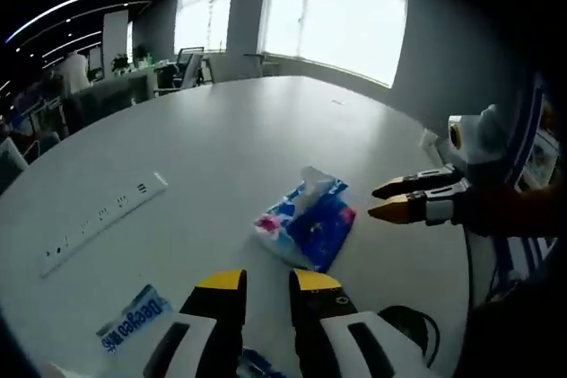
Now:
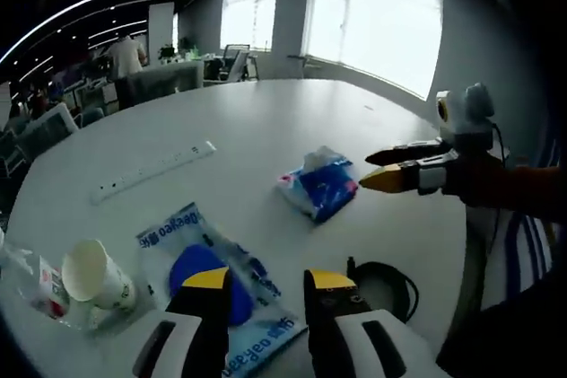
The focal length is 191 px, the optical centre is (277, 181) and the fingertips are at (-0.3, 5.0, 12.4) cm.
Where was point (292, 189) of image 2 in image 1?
[277, 241]
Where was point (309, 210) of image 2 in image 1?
[303, 264]
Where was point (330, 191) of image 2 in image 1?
[327, 231]
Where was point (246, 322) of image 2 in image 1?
out of view
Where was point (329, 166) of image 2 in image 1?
[323, 198]
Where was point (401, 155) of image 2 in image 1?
[410, 186]
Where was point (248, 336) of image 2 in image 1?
out of view
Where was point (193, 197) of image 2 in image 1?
[149, 262]
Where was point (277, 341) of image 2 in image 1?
out of view
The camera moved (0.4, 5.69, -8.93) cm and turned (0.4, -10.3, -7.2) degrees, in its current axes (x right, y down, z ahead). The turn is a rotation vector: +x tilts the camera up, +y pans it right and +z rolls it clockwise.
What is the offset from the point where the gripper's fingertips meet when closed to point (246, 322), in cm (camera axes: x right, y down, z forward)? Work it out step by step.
Same point in image 1: out of view, so can't triangulate
Estimated depth ≈ 16.0 cm
Right of the camera ≈ -3.3 cm
Down from the camera ≈ 15.0 cm
Offset = (right, down, depth) - fingertips = (-3.3, 15.0, 16.0) - (-0.3, 5.0, 12.4) = (-3.0, 10.0, 3.6) cm
Between the fingers? no
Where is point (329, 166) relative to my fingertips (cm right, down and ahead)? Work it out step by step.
Same point in image 1: (323, 198)
Lens distortion: small
Without the rotation = (323, 198) rotated by (-0.4, 10.3, 7.2) degrees = (359, 209)
Disparity in y = 209 - 166 = 43 px
Pixels from centre = 209 - 181 = 28 px
Depth = (focal length · move down - pixels from centre · move ahead) / disparity = (191 · 5.69 - 28 · (-8.93)) / 43 = (1086.79 - (-250.04)) / 43 = 1336.83 / 43 = 31.1 cm
Right of the camera ≈ 8.8 cm
Down from the camera ≈ -2.5 cm
Offset = (right, down, depth) - fingertips = (8.8, -2.5, 31.1) - (-0.3, 5.0, 12.4) = (9.1, -7.5, 18.7) cm
Between the fingers? no
